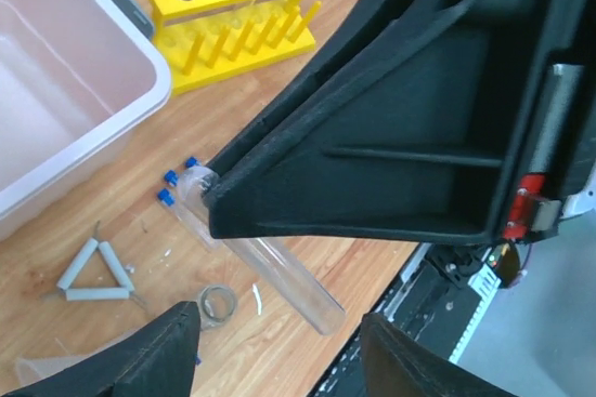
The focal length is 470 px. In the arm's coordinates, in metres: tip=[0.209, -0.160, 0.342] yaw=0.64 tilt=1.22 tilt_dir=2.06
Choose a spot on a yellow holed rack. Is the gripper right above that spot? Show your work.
Yellow holed rack: at (228, 32)
Going straight down, the gripper lands at: (145, 375)
Offset right in the image ≈ 0.039 m
Offset up in the image ≈ 0.357 m
Image right, in the arm's axes = (cos(yaw), sin(yaw)) = (cos(0.64), sin(0.64)) = (0.802, 0.597)
Image up, in the arm's axes = (-sin(yaw), cos(yaw)) = (-0.597, 0.802)
Move = offset right × image right + offset up × image up = 0.039 × (0.802, 0.597) + 0.357 × (-0.597, 0.802) = (-0.182, 0.310) m
Goal = tip + move = (0.209, -0.160) + (-0.182, 0.310) = (0.027, 0.150) m
Length of the move = √((-0.182)² + 0.310²) = 0.359 m
Lined up (within 0.02 m)? 0.359 ≥ 0.02, so no
